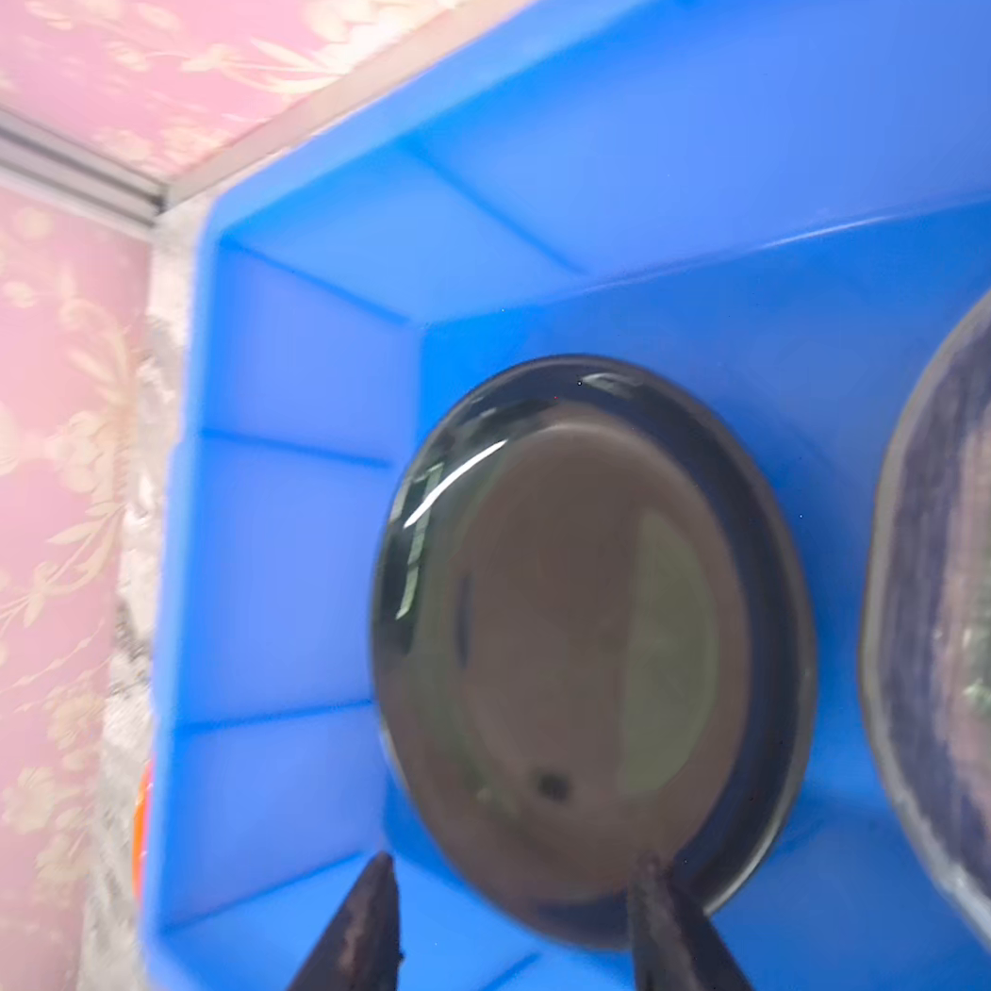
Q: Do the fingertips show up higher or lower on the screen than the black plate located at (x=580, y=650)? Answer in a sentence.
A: The fingertips are lower in the frame.
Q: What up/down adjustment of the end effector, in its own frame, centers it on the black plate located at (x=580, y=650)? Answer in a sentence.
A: The gripper's vertical error to the black plate located at (x=580, y=650), expressed in its own frame, is 0.023 metres down.
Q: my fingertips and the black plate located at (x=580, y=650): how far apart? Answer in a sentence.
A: The black plate is located 0.092 metres from the end effector's fingertips.
